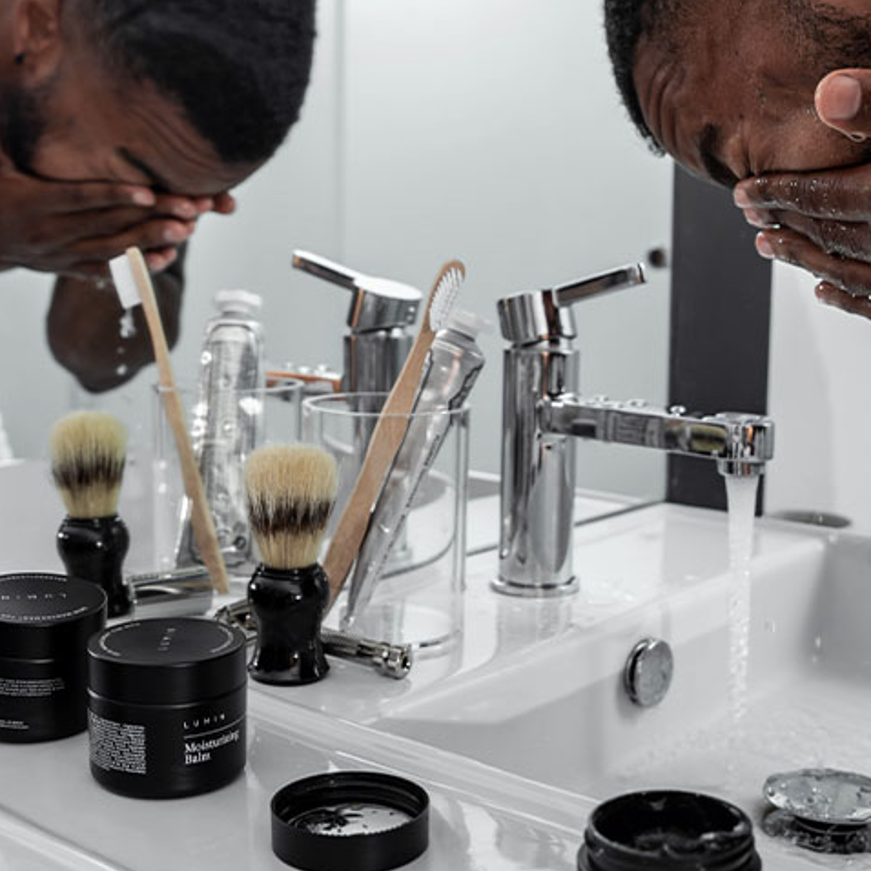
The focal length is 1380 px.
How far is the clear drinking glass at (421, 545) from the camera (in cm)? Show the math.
Edges: (379, 396), (372, 639)
Physical span parallel to the image plane: about 16.6 cm
Span in pixels = sqrt((379 - 372)^2 + (639 - 396)^2) = 243 px
Distance = focal length * physical span / span in pixels = 1380 * 16.6 / 243 = 94.3 cm
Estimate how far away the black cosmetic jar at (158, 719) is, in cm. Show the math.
Edges: (167, 617), (167, 800)
Physical span parallel to the image plane: about 8.6 cm
Span in pixels = 800 - 617 = 183 px
Distance = focal length * physical span / span in pixels = 1380 * 8.6 / 183 = 64.9 cm
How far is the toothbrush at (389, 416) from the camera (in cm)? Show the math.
Edges: (459, 261), (329, 608)
Physical span parallel to the image plane: about 24.1 cm
Span in pixels = sqrt((459 - 329)^2 + (608 - 261)^2) = 371 px
Distance = focal length * physical span / span in pixels = 1380 * 24.1 / 371 = 89.6 cm
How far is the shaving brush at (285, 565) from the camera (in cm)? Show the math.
Edges: (291, 444), (291, 686)
Physical span parallel to the image plane: about 14.2 cm
Span in pixels = 686 - 444 = 242 px
Distance = focal length * physical span / span in pixels = 1380 * 14.2 / 242 = 81.0 cm
